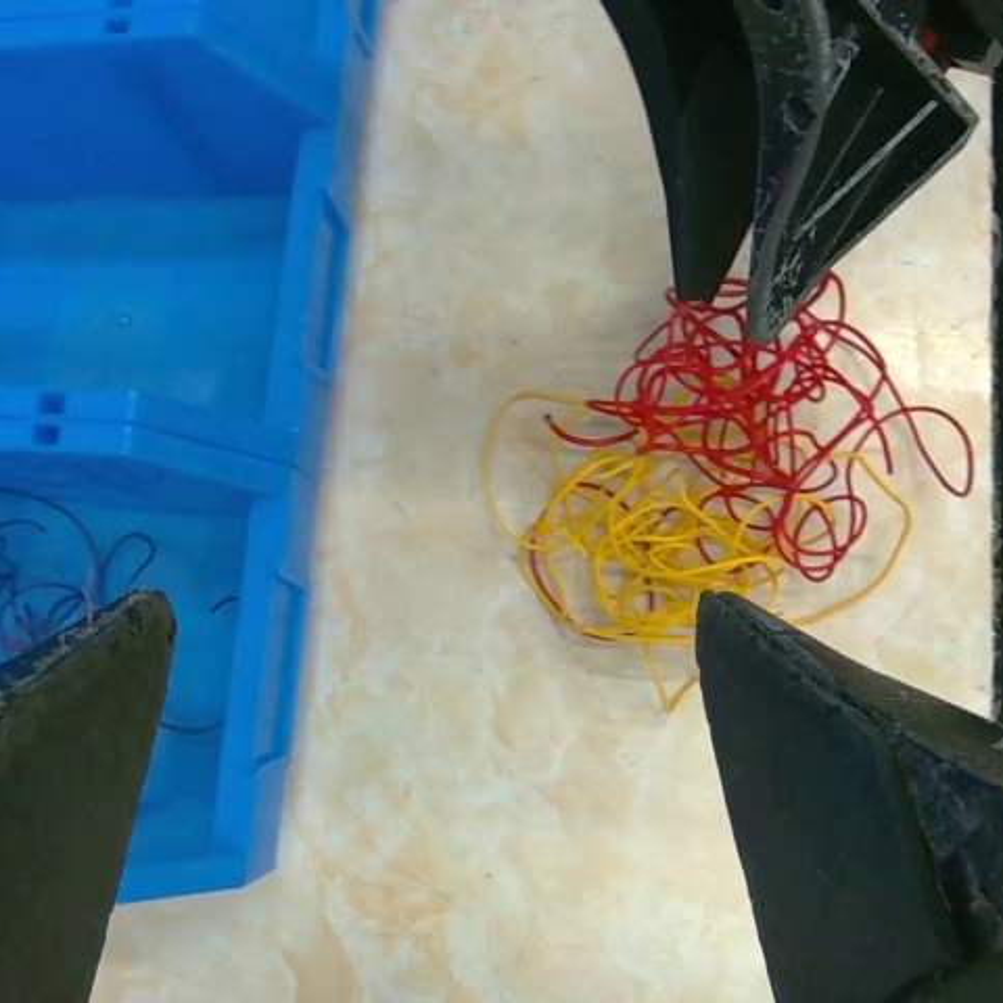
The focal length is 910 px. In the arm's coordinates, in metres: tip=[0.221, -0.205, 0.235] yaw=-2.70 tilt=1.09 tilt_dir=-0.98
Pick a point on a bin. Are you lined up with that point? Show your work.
Bin: pixel (293, 481)
Where the gripper would land if lowered vertically: (586, 656)
Offset right in the image ≈ -0.099 m
Offset up in the image ≈ 0.064 m
Image right, in the arm's axes = (cos(yaw), sin(yaw)) = (cos(-2.70), sin(-2.70)) = (-0.904, -0.427)
Image up, in the arm's axes = (-sin(yaw), cos(yaw)) = (0.427, -0.904)
Move = offset right × image right + offset up × image up = -0.099 × (-0.904, -0.427) + 0.064 × (0.427, -0.904) = (0.117, -0.016) m
New position = tip + move = (0.221, -0.205) + (0.117, -0.016) = (0.338, -0.221) m
Distance to move = √(0.117² + (-0.016)²) = 0.118 m
Lined up (within 0.02 m)? 0.118 ≥ 0.02, so no
